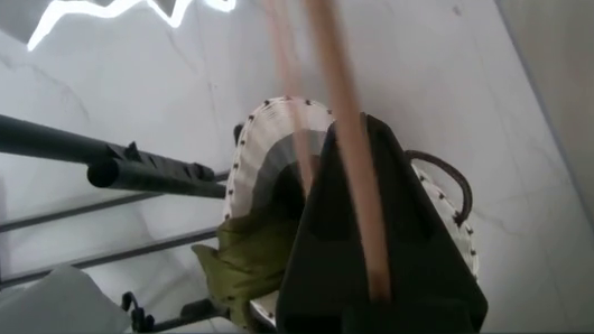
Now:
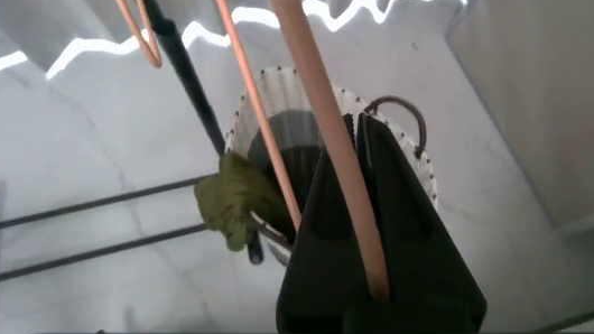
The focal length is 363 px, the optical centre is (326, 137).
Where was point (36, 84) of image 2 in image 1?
[17, 65]
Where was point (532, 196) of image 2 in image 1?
[578, 203]
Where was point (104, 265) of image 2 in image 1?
[114, 269]
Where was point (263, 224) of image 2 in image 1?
[270, 314]
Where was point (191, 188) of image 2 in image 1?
hidden
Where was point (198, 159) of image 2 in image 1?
[204, 156]
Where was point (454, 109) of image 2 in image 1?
[498, 95]
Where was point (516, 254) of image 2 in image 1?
[549, 267]
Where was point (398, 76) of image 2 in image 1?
[434, 52]
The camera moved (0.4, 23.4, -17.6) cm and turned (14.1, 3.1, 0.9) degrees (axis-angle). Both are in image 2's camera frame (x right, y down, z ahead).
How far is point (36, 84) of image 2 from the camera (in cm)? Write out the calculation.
Same point in image 1: (17, 65)
Lens distortion: too large to triangulate
Depth: about 118.6 cm
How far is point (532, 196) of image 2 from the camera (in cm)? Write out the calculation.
Same point in image 1: (578, 203)
Lens distortion: small
Without the rotation = (578, 203) rotated by (-14.1, -3.1, -0.9) degrees = (569, 293)
Parallax in y = 293 - 196 = 97 px
Pixels from centre = 293 - 137 = 156 px
Depth = (focal length * move down - pixels from centre * move ahead) / parallax = (363 * 23.4 - 156 * (-17.6)) / 97 = (8494.2 - (-2745.6)) / 97 = 11239.8 / 97 = 115.9 cm
